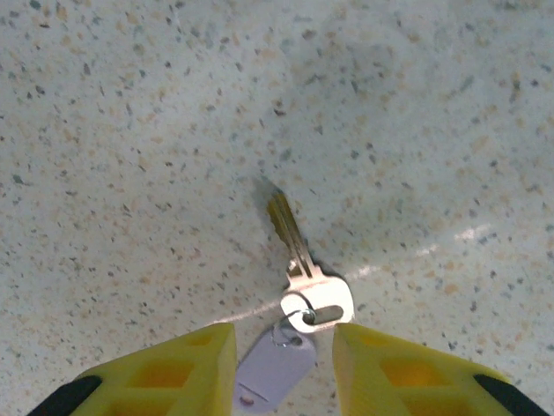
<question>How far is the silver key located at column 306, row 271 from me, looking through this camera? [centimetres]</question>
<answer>11.8 cm</answer>
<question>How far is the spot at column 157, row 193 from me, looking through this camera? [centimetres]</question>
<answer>11.8 cm</answer>
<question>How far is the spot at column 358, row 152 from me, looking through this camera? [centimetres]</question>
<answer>10.3 cm</answer>
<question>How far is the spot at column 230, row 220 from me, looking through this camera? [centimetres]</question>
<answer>11.7 cm</answer>
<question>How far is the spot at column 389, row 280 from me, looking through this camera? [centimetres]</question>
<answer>11.5 cm</answer>
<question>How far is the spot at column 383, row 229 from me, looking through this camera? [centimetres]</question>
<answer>10.9 cm</answer>
